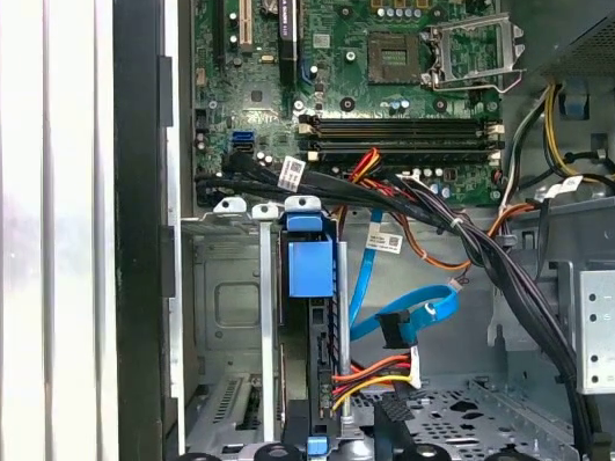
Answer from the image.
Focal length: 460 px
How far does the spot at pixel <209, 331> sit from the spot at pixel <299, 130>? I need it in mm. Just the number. 172
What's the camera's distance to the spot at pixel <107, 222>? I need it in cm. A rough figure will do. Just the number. 37
